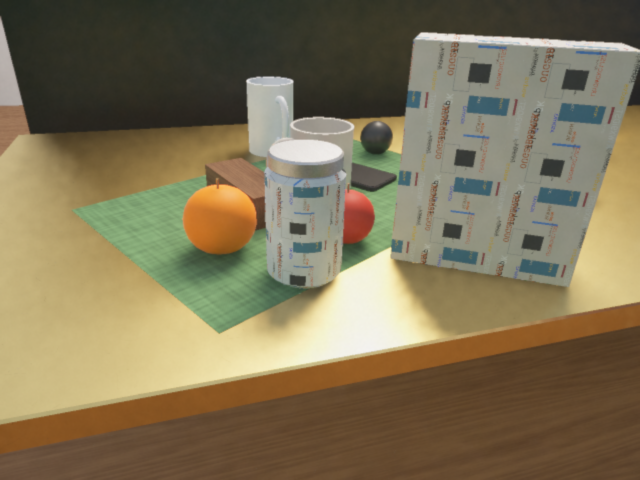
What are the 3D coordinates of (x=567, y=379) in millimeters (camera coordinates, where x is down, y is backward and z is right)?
(354, -1242, 629)

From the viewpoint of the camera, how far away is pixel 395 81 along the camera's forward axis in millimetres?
1135

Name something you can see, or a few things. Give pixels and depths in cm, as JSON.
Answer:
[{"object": "mug", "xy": [268, 112], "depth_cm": 75.1}, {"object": "box", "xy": [507, 151], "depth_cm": 42.6}]

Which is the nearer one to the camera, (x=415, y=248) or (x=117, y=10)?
(x=415, y=248)

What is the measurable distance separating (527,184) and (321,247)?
0.19 meters

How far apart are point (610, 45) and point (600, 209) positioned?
29.1 cm

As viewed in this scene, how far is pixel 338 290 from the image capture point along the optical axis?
1.481 ft

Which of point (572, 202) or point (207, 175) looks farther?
point (207, 175)

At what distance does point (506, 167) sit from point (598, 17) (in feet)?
3.48

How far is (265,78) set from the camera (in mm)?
792

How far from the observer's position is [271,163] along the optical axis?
16.09 inches

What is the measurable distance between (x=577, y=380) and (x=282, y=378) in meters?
1.14

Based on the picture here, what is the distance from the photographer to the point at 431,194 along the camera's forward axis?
1.515ft

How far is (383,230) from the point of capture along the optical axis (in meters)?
0.56

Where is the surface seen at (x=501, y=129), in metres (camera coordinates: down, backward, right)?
(-0.095, -0.419, 0.156)

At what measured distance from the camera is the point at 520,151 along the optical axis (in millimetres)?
423

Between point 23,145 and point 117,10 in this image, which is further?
point 117,10

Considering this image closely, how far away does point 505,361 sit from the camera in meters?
1.29
